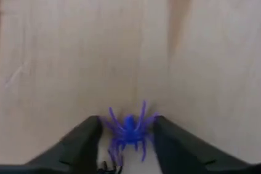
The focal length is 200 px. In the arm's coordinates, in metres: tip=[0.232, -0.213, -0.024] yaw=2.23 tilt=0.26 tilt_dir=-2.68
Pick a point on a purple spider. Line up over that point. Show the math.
Purple spider: at (128, 129)
Spot straight below the gripper: (128, 126)
Error right in the picture: about -0.002 m
Error up in the picture: about 0.001 m
Picture right, in the arm's axes = (cos(yaw), sin(yaw)) = (cos(2.23), sin(2.23)) = (-0.612, 0.790)
Picture up, in the arm's axes = (-sin(yaw), cos(yaw)) = (-0.790, -0.612)
Move = error right * picture right + error up * picture up = -0.002 * (-0.612, 0.790) + 0.001 * (-0.790, -0.612) = (0.000, -0.002) m
Target = tip + move = (0.232, -0.213) + (0.000, -0.002) = (0.232, -0.215) m
Length of the move = sqrt(0.000^2 + (-0.002)^2) = 0.002 m
Lined up before moving (within 0.02 m)? 0.002 < 0.02, so yes
